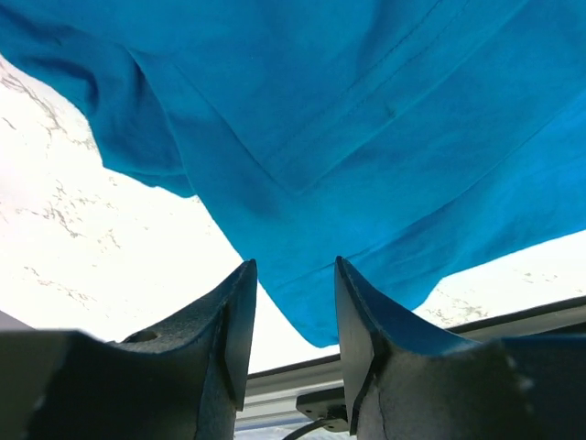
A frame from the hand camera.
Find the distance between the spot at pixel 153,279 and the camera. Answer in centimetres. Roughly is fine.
~25 centimetres

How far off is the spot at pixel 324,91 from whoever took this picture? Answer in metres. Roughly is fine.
~0.13 metres

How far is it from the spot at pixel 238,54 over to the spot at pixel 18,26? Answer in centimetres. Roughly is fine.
~8 centimetres

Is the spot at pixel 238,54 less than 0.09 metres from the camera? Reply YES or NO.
NO

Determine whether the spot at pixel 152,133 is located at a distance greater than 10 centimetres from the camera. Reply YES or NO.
YES

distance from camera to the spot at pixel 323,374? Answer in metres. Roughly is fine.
~0.32 metres

